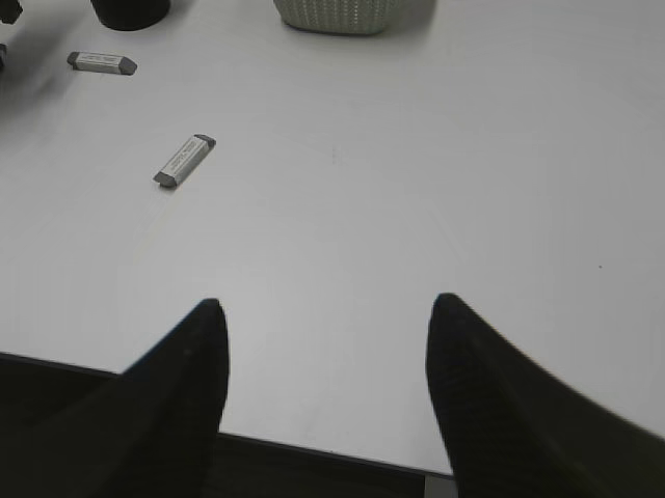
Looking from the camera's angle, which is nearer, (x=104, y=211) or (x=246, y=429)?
(x=246, y=429)

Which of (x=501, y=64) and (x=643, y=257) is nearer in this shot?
(x=643, y=257)

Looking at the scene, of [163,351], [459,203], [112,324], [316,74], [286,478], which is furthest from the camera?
[316,74]

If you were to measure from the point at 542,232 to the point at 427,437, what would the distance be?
178 mm

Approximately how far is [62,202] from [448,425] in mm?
398

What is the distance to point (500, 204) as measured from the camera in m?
0.406

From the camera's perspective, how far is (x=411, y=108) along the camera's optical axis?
0.465 metres

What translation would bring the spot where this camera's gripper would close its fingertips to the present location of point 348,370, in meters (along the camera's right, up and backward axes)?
(0.010, -0.068, -0.216)

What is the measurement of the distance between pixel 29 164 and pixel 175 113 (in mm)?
128

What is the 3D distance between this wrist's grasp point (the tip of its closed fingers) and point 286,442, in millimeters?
223

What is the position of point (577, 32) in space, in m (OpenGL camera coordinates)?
(0.243, 0.198, -0.516)

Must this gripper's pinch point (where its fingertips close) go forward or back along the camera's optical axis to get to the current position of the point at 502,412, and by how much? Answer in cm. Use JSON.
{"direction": "back", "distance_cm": 4.4}

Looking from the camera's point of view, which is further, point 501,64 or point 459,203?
point 501,64

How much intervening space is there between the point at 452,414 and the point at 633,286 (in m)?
0.324

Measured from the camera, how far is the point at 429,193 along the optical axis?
41.3 centimetres

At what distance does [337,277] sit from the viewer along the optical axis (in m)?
0.374

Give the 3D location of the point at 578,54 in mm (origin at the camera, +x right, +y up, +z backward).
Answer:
(236, 170, -499)

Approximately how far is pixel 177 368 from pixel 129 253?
1.075ft

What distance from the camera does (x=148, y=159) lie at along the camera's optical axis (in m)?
0.439

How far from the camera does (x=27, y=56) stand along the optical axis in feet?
1.693

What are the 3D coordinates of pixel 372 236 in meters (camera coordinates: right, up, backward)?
(0.029, -0.005, -0.392)

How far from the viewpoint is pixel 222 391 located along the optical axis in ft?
0.382

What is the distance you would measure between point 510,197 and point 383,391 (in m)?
0.188

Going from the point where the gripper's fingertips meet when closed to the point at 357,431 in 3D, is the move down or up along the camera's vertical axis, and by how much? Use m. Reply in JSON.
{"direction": "down", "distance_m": 0.099}

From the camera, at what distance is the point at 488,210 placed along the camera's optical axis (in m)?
0.403

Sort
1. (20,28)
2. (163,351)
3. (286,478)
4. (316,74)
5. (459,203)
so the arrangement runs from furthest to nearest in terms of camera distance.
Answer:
(20,28)
(316,74)
(459,203)
(286,478)
(163,351)

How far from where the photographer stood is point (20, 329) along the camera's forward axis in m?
0.358
